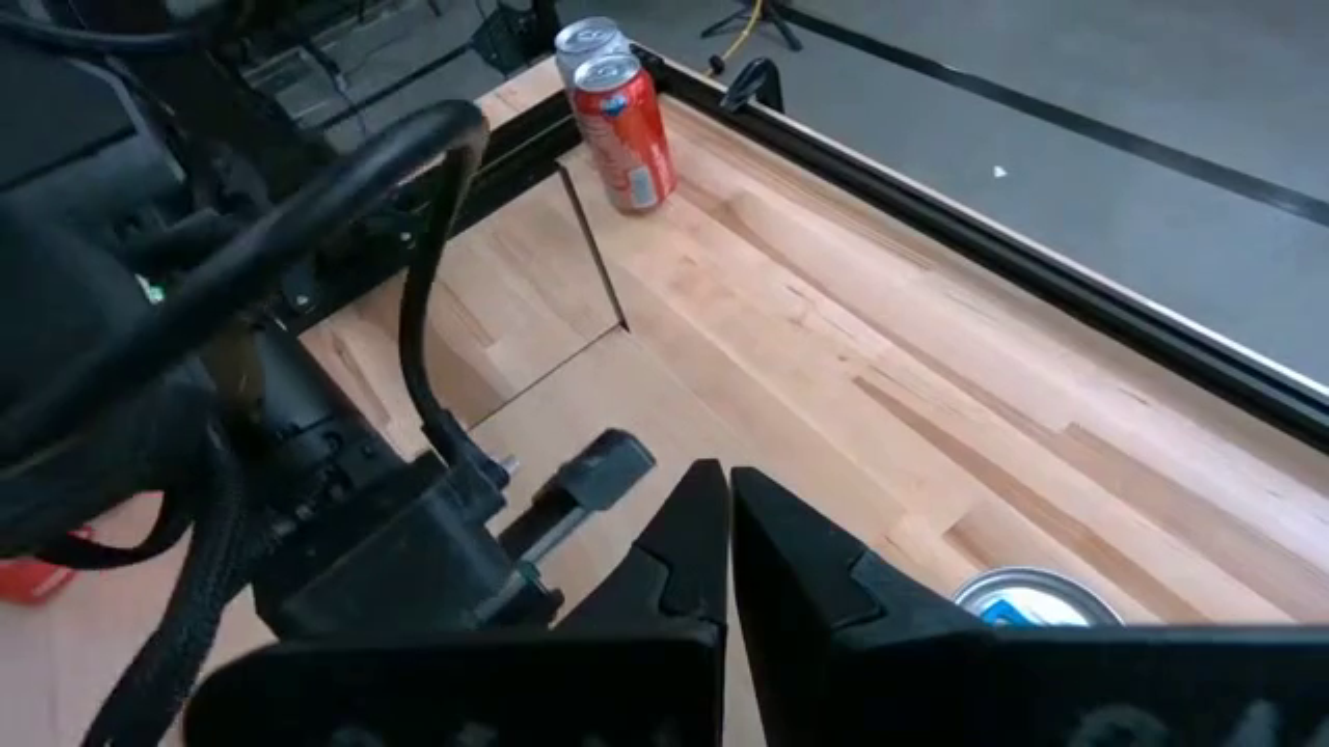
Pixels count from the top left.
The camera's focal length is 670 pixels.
[request] How far does the camera sit from the canned beverage at pixel [588, 40] in meters? A rough figure will do.
[reply] 0.57m
[request] How long is the red can at pixel [615, 104] in reality in meters? A rough figure will do.
[reply] 0.13m
[request] Not the length, the width: how wide is the red can at pixel [615, 104] in meters? A rough figure will do.
[reply] 0.06m
[request] What's the camera depth reading for the red can at pixel [615, 104] in meters? A rough figure will do.
[reply] 0.52m
